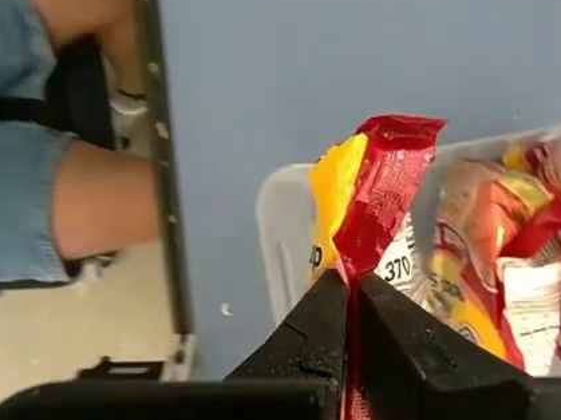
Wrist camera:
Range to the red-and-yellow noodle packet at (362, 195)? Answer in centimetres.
11cm.
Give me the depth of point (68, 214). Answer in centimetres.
58cm.
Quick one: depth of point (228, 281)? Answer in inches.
13in.
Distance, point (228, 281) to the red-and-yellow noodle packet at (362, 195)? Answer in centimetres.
24cm.
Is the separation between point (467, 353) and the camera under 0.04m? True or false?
False.
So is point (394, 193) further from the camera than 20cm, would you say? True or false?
False.
